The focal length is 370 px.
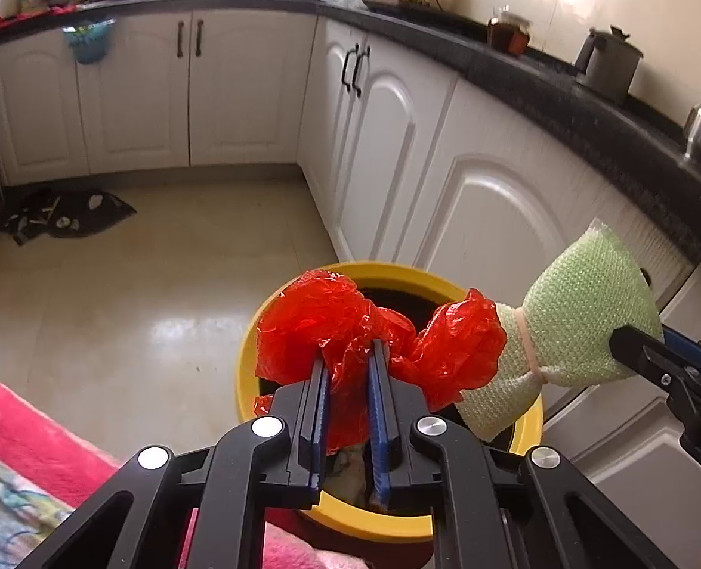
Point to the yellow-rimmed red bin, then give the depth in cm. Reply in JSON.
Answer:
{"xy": [530, 427], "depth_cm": 27.8}

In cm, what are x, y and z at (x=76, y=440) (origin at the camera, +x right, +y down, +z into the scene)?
(-17.0, 10.0, 16.8)

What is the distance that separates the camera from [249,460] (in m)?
0.07

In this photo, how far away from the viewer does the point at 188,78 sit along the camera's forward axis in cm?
99.4

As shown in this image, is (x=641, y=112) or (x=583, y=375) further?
(x=641, y=112)

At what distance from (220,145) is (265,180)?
0.798ft

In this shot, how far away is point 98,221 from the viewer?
106.5cm

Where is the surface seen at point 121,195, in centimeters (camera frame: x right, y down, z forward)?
(-88.1, -33.8, 118.9)

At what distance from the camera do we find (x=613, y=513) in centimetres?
4.8

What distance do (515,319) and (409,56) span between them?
550mm

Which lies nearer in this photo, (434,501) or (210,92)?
(434,501)

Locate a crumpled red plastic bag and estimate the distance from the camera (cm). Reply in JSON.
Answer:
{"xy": [371, 332], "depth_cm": 12.2}

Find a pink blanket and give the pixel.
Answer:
[17, 415]

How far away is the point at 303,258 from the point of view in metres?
1.15

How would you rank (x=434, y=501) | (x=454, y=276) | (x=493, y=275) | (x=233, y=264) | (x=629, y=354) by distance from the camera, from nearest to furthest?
(x=434, y=501), (x=629, y=354), (x=493, y=275), (x=454, y=276), (x=233, y=264)

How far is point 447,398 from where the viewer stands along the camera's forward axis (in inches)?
5.63

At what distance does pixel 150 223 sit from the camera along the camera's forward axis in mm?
1127

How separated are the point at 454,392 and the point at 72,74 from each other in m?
1.38

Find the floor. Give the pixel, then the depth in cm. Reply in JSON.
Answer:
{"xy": [136, 296], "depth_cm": 91.0}

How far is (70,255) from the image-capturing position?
0.94m

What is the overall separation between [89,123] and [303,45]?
803mm
